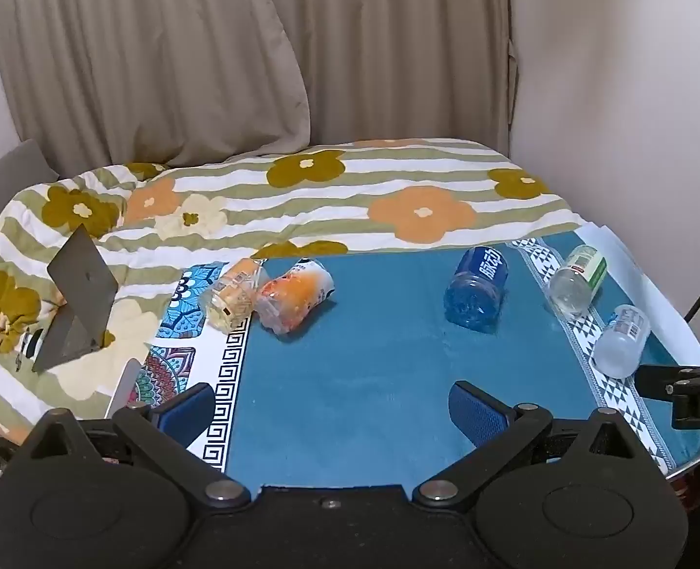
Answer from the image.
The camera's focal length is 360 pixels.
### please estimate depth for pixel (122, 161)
1.346 m

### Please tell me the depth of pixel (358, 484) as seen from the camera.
0.283 m

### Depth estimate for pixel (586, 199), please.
1.017 m

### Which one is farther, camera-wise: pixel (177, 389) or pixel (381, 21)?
pixel (381, 21)

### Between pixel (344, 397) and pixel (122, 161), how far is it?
1.576 m

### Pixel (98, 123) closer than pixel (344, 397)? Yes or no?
no

